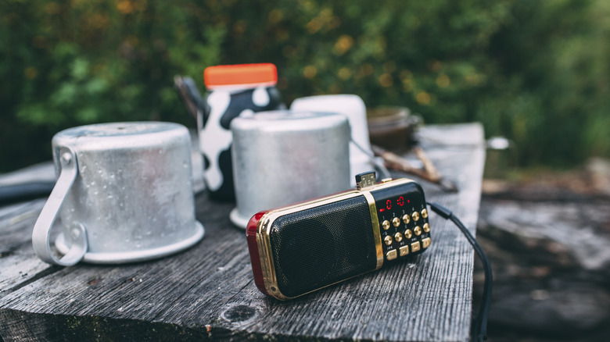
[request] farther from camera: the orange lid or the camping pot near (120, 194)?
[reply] the orange lid
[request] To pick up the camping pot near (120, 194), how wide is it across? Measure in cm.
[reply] roughly 12.2 centimetres
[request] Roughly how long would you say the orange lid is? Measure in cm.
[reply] roughly 7.5 centimetres
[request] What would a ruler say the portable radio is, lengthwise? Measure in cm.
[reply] roughly 13.2 centimetres
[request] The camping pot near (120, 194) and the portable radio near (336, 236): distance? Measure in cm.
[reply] roughly 18.0 centimetres
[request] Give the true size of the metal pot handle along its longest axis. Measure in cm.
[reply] roughly 9.2 centimetres
